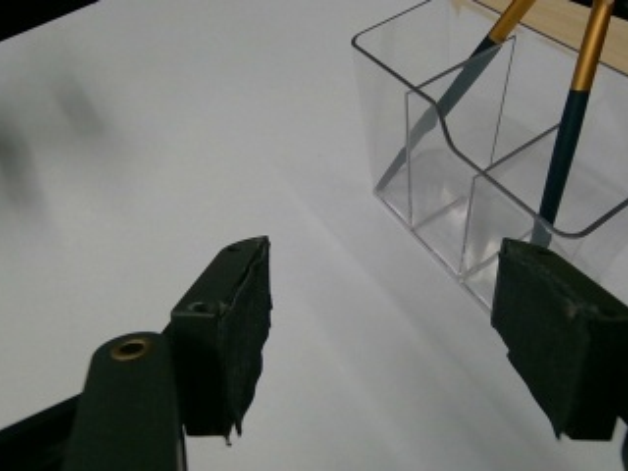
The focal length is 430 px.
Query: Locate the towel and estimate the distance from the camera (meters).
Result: can't see any towel
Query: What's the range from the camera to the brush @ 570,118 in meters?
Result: 0.158 m
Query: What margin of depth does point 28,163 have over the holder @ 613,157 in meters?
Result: 0.192 m
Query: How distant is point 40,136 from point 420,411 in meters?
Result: 0.380 m
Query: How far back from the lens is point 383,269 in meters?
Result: 0.234 m
